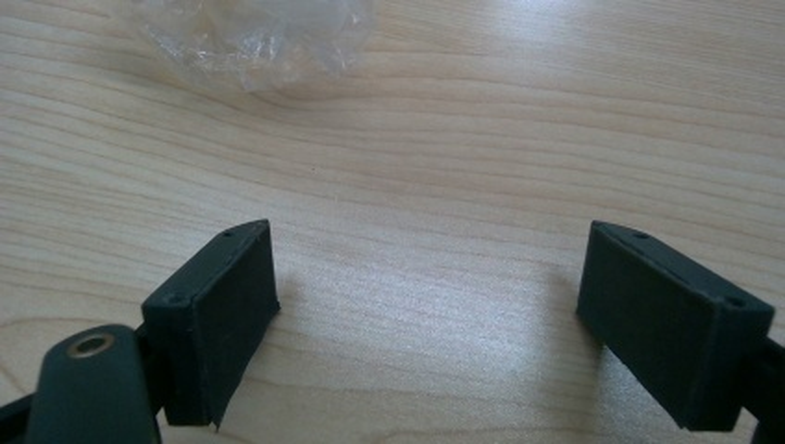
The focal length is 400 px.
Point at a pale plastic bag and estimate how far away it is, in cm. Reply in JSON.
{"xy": [241, 45], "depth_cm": 12.9}
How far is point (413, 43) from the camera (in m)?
0.152
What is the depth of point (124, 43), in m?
0.153
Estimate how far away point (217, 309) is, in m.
0.066
